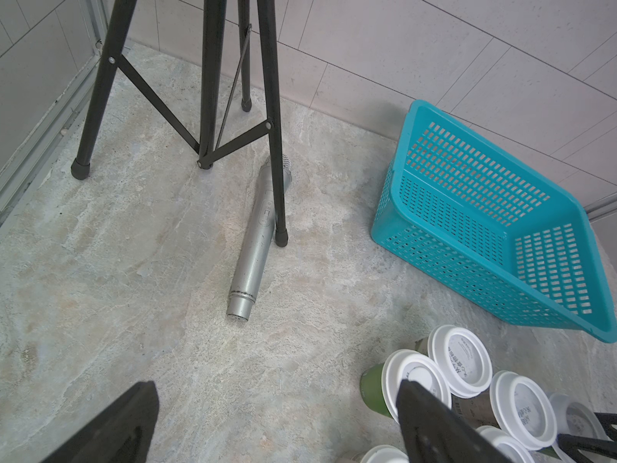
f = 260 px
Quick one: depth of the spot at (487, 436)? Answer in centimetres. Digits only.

28

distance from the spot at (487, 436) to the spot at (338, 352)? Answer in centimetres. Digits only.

16

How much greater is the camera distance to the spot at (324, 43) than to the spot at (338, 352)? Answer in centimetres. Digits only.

15

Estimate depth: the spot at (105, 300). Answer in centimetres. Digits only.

25

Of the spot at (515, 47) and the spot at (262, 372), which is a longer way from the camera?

spot at (515, 47)

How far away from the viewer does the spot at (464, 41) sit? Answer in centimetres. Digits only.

47

